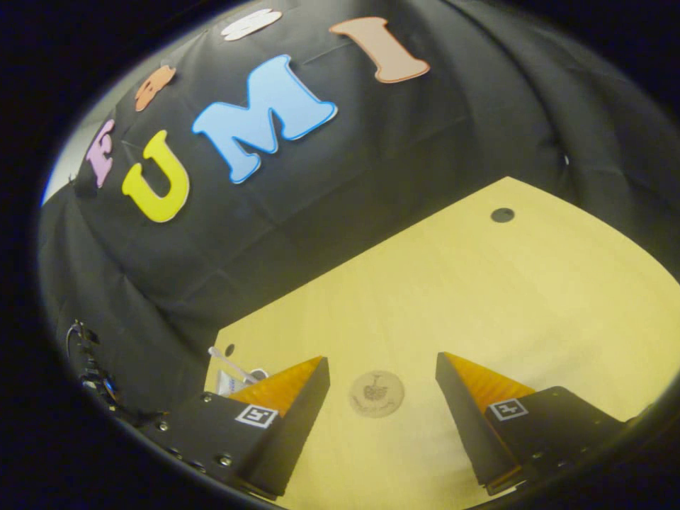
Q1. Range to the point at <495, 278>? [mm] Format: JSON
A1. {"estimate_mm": 329}

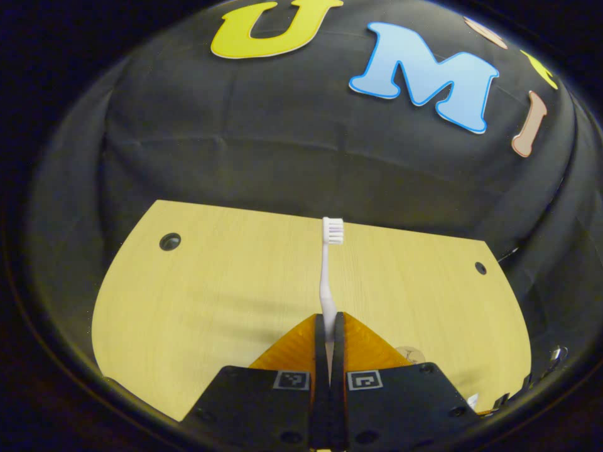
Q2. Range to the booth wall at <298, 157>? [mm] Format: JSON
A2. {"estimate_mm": 455}

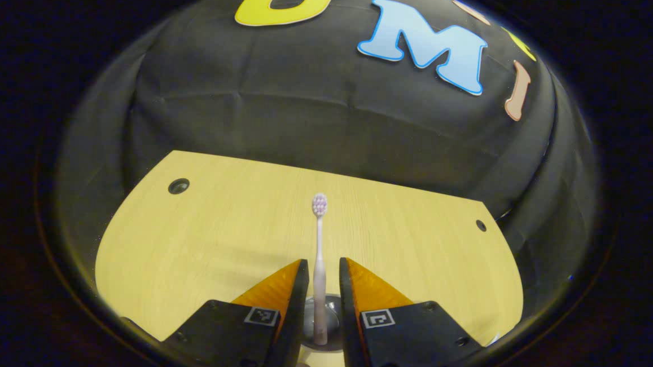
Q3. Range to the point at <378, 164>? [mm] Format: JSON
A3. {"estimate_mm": 495}

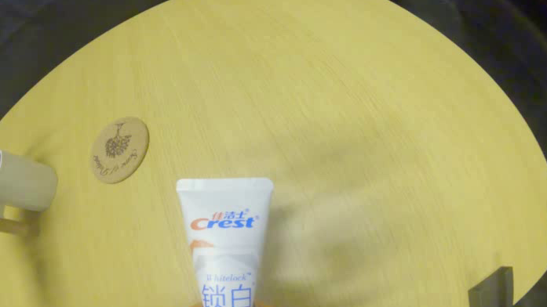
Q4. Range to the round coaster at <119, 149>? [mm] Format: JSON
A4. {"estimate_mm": 277}

